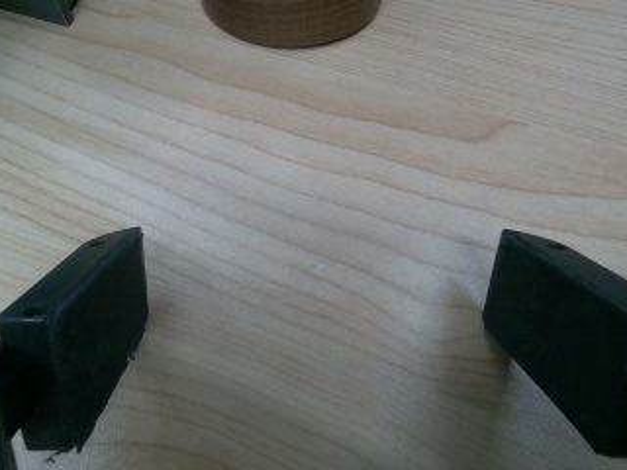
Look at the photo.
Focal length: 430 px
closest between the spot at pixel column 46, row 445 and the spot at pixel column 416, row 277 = The spot at pixel column 46, row 445.
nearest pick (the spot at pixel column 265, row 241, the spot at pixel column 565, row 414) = The spot at pixel column 565, row 414.
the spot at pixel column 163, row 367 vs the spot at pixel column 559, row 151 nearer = The spot at pixel column 163, row 367.
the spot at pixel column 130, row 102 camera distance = 5.1 inches.
